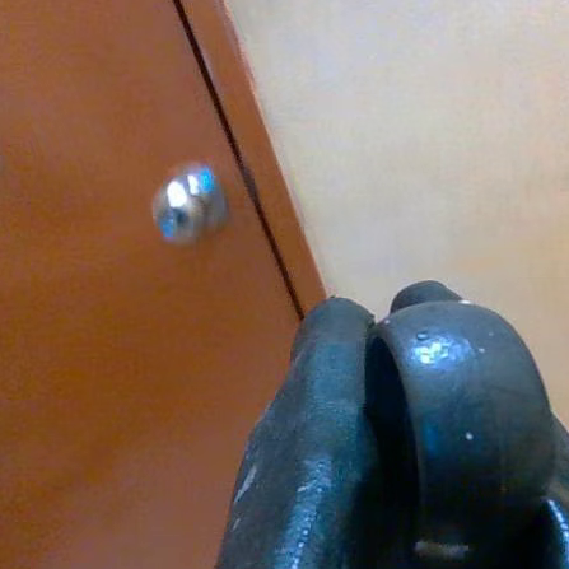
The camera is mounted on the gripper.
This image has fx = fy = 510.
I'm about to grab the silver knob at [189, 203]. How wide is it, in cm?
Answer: 8.0 cm.
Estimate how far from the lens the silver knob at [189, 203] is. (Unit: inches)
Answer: 21.9 in.
